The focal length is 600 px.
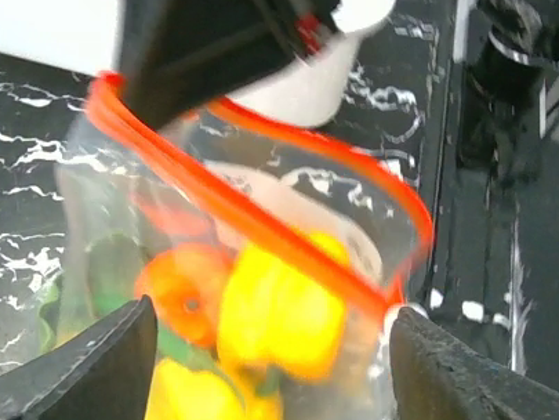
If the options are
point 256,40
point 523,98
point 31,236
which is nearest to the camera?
point 256,40

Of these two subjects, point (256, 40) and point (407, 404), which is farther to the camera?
point (256, 40)

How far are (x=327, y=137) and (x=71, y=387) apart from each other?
442mm

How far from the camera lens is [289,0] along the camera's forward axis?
219 millimetres

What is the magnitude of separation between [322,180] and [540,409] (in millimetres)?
416

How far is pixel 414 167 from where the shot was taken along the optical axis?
508 mm

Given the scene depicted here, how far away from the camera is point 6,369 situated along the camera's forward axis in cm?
40.1

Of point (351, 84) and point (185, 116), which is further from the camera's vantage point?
point (351, 84)

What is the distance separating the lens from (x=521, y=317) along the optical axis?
43.6cm

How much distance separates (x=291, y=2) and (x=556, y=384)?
33.5 centimetres

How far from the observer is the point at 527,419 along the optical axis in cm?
7.8

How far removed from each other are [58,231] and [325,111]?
23.3 cm

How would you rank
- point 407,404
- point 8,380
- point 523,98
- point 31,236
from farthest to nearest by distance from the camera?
point 523,98 > point 31,236 > point 407,404 > point 8,380

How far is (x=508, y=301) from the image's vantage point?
0.447 metres

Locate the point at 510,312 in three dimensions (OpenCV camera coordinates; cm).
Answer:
(17.2, 7.7, 44.1)

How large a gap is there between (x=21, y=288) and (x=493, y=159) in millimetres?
391

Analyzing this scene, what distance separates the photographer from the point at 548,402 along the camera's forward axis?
0.284 ft

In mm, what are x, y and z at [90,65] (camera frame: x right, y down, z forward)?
(-163, -124, 520)

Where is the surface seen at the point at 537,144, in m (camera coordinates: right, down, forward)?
(0.224, -0.056, 0.521)

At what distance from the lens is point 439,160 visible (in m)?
0.514

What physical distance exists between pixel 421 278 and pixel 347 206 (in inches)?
3.22

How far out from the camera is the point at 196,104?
0.799ft

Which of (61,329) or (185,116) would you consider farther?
(61,329)
